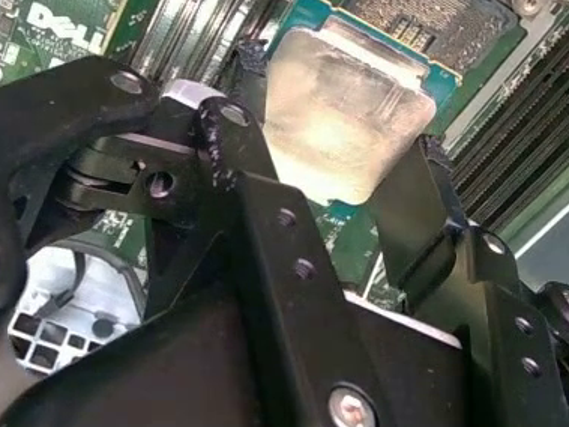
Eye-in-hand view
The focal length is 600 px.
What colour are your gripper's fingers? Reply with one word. Black
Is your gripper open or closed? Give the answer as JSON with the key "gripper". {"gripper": "open"}
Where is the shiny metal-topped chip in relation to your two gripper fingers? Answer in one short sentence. The chip is between the tips of your two fingers.
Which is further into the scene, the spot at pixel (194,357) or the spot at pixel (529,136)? spot at pixel (529,136)
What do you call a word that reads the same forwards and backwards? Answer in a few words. A palindrome
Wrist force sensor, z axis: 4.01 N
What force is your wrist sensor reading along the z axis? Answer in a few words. 4.01 N
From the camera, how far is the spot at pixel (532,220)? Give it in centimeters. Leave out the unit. 23.9
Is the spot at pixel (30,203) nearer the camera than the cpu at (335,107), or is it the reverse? spot at pixel (30,203)
